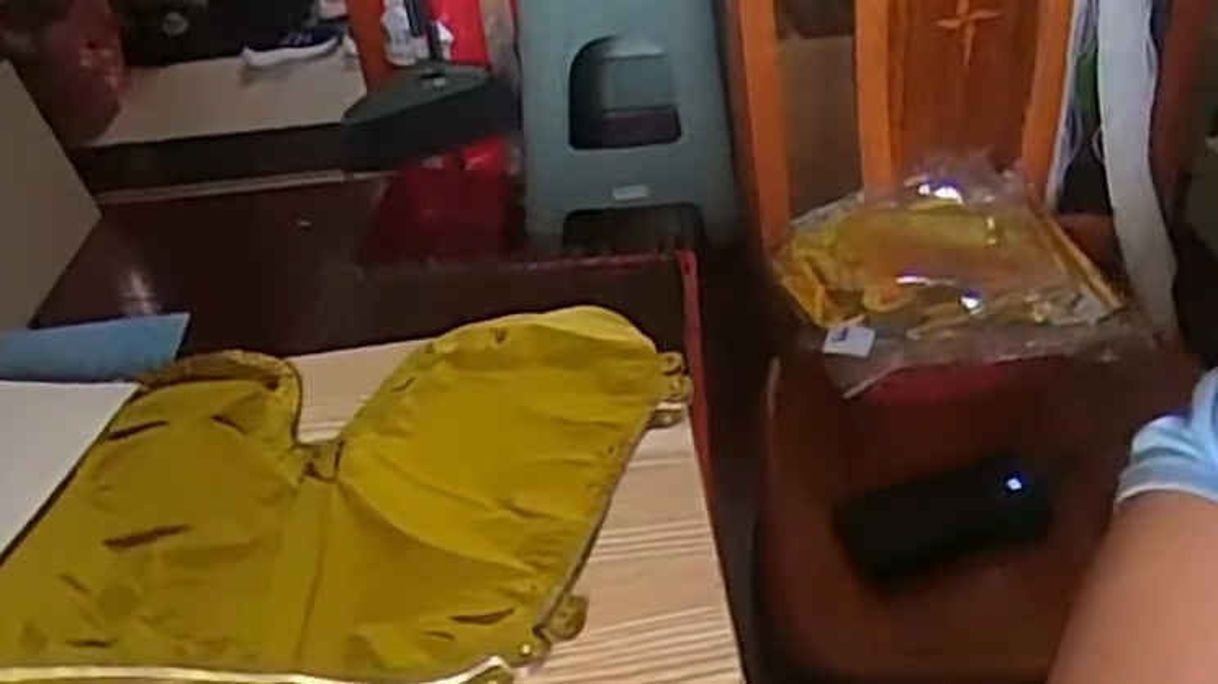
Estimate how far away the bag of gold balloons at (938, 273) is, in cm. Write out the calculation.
Edge pixels: (831, 376), (1094, 263)
Actual size ≈ 25.0 cm
Apparent size = √((1094 - 831)² + (376 - 263)²) = 286 px
Focal length ≈ 1140 px
Depth = focal length · actual size / apparent size = 1140 · 25.0 / 286 = 99.7 cm
